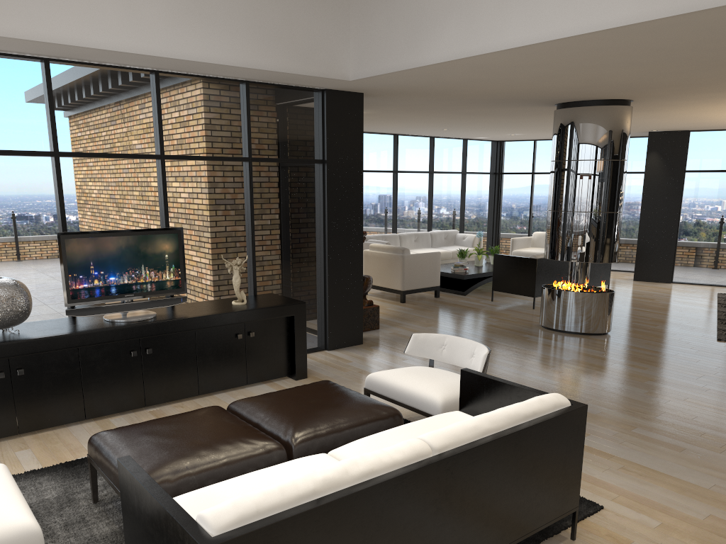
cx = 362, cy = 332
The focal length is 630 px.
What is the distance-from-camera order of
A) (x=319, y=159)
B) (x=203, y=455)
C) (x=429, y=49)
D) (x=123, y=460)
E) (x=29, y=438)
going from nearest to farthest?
(x=123, y=460) → (x=203, y=455) → (x=29, y=438) → (x=429, y=49) → (x=319, y=159)

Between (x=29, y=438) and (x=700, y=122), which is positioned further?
(x=700, y=122)

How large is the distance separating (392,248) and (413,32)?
4823mm

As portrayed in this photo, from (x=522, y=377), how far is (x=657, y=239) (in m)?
7.20

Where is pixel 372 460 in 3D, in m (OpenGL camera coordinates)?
(0.04, -0.49, -2.36)

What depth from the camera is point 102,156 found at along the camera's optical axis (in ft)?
16.9

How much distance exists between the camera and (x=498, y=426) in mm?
2760

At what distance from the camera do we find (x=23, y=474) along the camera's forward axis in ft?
13.0

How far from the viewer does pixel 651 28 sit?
382 centimetres

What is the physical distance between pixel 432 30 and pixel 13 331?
12.9 ft

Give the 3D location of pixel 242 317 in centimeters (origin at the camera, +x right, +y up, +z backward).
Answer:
(-104, 12, -541)

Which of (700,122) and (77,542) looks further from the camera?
(700,122)

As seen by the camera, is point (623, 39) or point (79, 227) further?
point (79, 227)

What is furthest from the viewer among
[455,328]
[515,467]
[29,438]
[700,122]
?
[700,122]

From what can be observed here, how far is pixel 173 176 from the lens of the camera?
5.60 m

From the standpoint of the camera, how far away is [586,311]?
7596mm

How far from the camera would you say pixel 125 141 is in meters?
5.29

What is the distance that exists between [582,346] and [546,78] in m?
2.99

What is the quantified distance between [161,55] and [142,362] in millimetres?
2361

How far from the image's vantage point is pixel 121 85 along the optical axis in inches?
204

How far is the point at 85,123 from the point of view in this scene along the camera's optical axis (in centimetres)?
508

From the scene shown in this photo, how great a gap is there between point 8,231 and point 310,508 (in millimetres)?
4028

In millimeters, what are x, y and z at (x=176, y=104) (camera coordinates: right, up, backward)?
(-1636, 2001, -5501)
